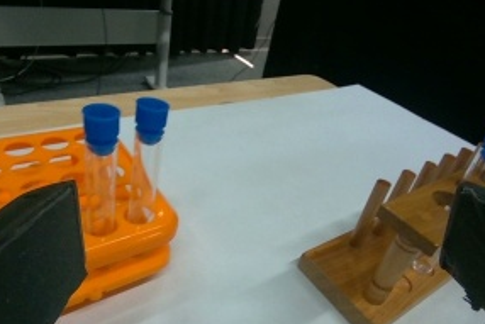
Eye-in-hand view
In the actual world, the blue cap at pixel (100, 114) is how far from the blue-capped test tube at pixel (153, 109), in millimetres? 26 millimetres.
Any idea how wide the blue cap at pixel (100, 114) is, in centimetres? 1.3 centimetres.
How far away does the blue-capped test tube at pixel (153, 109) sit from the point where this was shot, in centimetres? 17.4 centimetres.
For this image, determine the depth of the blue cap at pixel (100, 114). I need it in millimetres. 158 millimetres.
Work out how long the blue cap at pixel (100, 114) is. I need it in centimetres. 2.3 centimetres.
